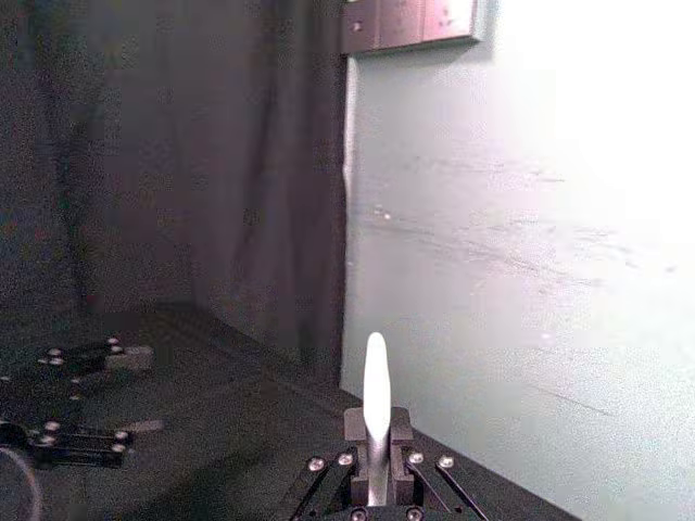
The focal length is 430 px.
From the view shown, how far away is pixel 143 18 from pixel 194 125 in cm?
17.0

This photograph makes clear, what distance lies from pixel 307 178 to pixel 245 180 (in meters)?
0.120

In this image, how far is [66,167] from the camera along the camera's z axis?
65.4 centimetres

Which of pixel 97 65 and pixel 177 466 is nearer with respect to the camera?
pixel 177 466

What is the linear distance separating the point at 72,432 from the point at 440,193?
0.625m

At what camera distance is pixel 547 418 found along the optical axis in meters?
0.681

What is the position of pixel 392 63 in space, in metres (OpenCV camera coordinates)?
(0.083, -0.358, 0.770)

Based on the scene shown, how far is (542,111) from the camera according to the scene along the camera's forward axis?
0.617 m

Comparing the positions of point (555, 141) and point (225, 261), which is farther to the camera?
point (225, 261)

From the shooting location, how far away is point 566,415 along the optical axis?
2.169 ft

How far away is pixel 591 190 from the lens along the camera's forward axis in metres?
0.592

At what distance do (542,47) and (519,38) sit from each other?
0.038 metres

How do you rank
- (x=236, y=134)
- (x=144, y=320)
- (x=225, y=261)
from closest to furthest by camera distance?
1. (x=144, y=320)
2. (x=236, y=134)
3. (x=225, y=261)

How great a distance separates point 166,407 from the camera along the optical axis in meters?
0.490

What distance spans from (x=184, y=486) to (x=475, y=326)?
52.3cm

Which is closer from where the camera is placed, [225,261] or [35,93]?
[35,93]

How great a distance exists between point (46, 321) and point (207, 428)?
1.381 ft

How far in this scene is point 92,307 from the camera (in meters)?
0.738

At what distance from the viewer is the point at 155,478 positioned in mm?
387

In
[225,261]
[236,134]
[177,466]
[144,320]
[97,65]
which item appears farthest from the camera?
[225,261]

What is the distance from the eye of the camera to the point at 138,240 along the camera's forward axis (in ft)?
2.472

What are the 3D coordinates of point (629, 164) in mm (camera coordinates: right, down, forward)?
(372, -127, 558)

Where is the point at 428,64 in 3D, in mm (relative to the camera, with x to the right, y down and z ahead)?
(139, -334, 722)
